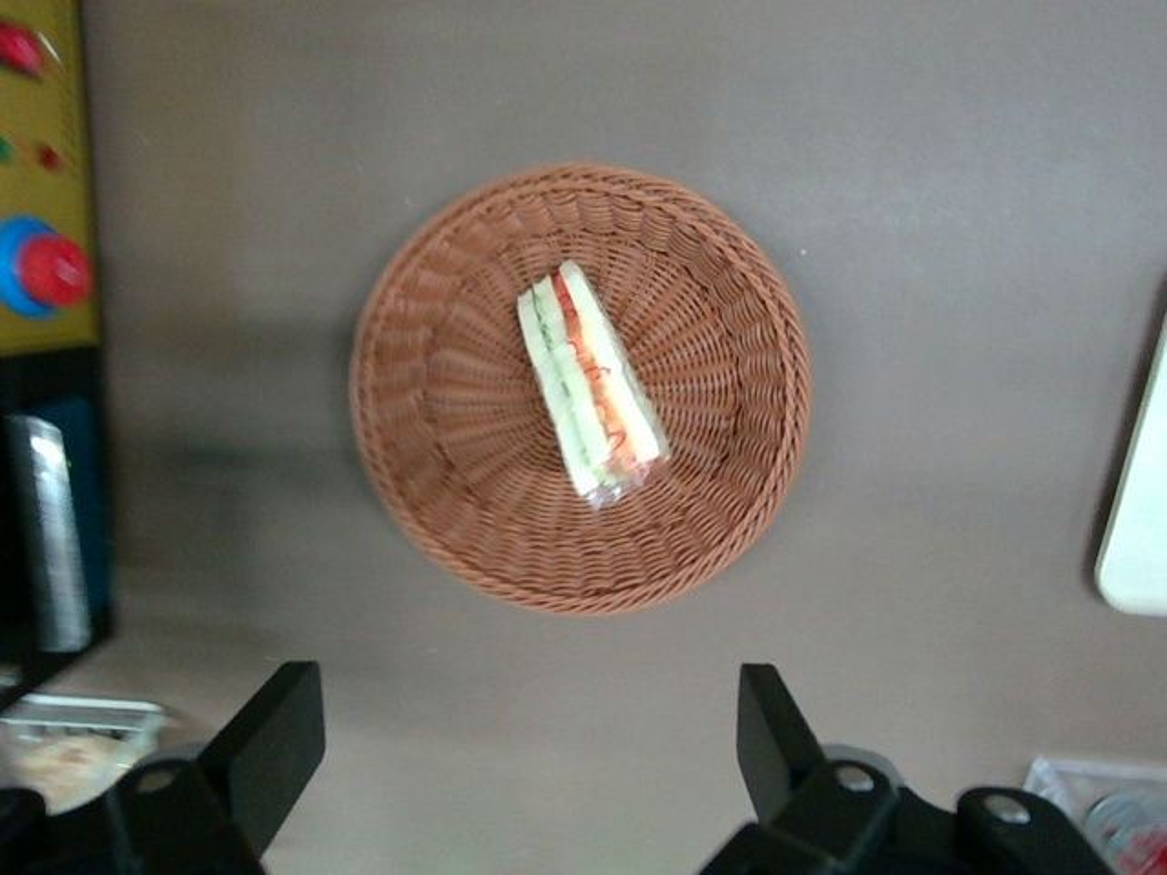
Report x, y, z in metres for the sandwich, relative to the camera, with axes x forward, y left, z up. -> (0.407, -0.001, 0.036)
